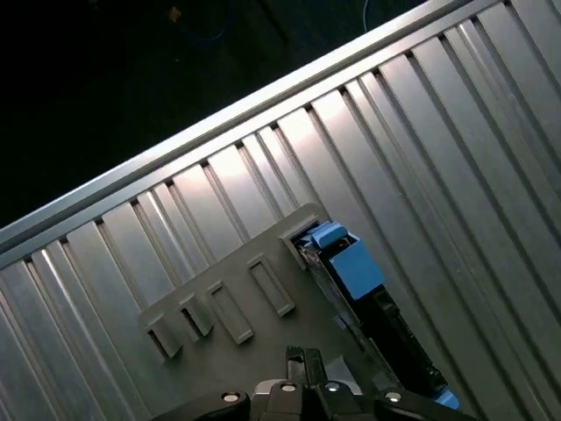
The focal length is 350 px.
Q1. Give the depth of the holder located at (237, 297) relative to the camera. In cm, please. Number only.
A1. 33.2

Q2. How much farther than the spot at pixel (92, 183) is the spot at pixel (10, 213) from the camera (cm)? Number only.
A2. 78.2

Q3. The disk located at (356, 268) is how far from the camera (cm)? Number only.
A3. 18.7

